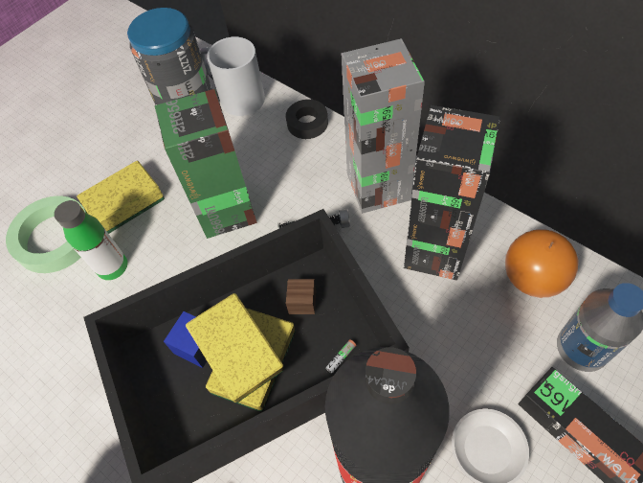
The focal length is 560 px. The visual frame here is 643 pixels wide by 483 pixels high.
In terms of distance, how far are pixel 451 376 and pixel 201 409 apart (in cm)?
28.7

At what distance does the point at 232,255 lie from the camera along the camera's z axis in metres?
0.656

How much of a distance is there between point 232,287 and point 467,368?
30.0 centimetres

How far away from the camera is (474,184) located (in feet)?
1.754

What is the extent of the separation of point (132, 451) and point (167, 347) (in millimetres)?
152

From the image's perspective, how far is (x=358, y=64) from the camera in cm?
60.2

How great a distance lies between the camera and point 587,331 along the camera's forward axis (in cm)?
57.0

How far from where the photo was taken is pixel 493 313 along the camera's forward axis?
676 millimetres

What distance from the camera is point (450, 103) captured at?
3.668 feet

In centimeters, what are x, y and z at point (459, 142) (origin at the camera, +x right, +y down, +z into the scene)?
(13.2, -9.5, 53.5)

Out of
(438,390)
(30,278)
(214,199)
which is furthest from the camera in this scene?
(30,278)

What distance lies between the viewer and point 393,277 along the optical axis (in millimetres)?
710

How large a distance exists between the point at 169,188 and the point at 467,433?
0.512 metres

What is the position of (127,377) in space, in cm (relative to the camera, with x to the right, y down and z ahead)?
(-22.5, 15.7, 65.4)

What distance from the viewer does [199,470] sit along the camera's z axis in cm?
57.7

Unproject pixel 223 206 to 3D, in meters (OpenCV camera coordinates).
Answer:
(-0.124, -0.044, 0.712)

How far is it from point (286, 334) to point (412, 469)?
0.955 ft

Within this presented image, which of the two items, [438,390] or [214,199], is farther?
[214,199]

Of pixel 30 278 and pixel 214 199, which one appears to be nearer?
pixel 214 199

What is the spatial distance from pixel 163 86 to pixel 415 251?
0.422 meters

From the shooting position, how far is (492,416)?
60.4cm

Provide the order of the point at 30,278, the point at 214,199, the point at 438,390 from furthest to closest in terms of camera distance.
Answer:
the point at 30,278, the point at 214,199, the point at 438,390
